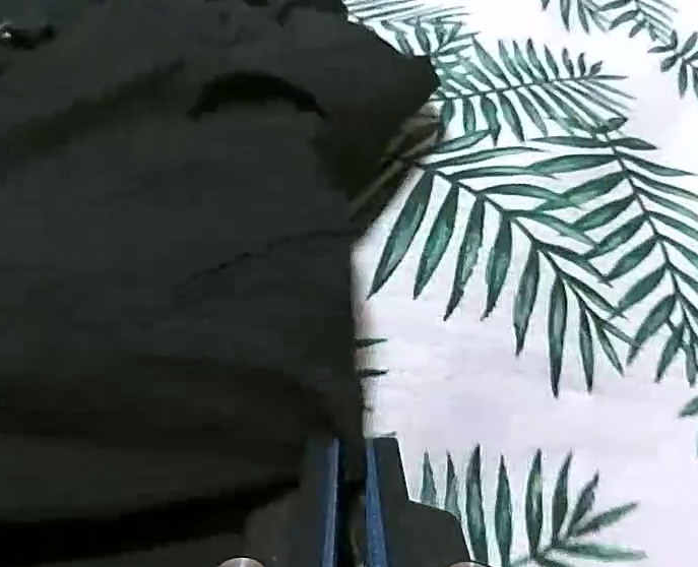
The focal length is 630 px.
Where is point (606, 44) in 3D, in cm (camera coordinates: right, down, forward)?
(13.0, -12.1, 28.1)

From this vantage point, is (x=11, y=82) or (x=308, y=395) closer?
(x=308, y=395)

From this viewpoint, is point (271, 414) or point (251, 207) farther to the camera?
point (251, 207)

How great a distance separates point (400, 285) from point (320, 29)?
0.385 feet

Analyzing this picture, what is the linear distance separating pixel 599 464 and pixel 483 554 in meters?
0.044

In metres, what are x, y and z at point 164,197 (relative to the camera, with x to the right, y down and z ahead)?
(-0.054, -0.025, 0.177)

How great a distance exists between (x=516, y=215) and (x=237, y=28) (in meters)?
0.138

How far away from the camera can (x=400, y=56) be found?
22.4 cm

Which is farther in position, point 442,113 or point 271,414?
point 442,113

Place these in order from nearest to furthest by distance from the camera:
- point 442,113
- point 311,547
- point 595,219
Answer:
point 311,547, point 595,219, point 442,113

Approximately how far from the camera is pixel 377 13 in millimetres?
293

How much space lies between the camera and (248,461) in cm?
13.1

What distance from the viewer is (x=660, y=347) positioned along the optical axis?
18.6 cm

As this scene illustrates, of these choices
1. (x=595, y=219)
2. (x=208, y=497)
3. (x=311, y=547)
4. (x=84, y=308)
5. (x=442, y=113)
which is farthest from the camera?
(x=442, y=113)

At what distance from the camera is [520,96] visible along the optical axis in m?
0.249

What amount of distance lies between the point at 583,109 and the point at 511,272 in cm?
10.1

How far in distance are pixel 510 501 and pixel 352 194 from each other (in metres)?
0.109

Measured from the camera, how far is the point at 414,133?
0.761 feet

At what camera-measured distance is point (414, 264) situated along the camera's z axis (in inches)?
7.60

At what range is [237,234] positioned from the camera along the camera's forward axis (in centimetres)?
17.0

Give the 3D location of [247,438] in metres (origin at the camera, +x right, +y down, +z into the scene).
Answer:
(-0.022, 0.034, 0.133)

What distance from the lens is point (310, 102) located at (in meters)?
0.201

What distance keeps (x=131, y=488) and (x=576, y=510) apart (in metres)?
0.112
